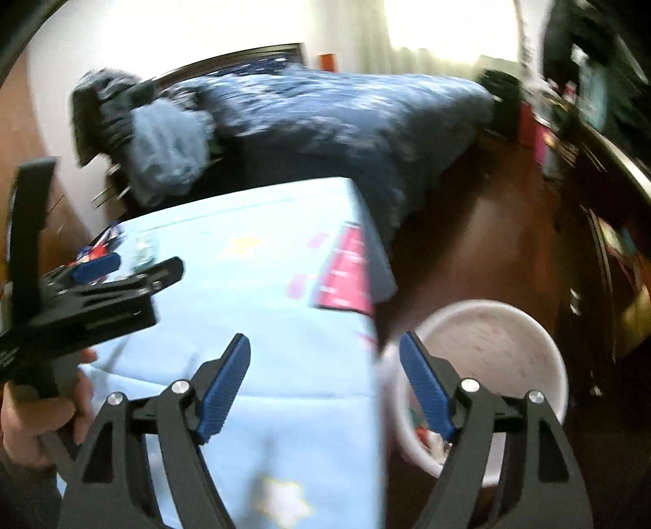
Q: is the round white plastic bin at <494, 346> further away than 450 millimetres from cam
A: Nope.
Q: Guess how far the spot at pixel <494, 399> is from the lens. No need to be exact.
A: Roughly 61 millimetres.
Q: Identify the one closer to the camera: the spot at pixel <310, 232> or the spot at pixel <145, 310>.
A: The spot at pixel <145, 310>.
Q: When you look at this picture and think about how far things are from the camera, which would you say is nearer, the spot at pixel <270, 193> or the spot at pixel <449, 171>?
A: The spot at pixel <270, 193>.
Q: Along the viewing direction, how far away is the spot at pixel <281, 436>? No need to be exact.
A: Roughly 136 millimetres.
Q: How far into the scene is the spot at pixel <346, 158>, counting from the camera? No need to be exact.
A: Roughly 506 millimetres.
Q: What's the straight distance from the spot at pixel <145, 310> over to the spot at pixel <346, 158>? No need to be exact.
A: Roughly 501 millimetres.
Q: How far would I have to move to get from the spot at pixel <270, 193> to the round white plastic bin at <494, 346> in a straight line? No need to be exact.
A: Roughly 412 millimetres.
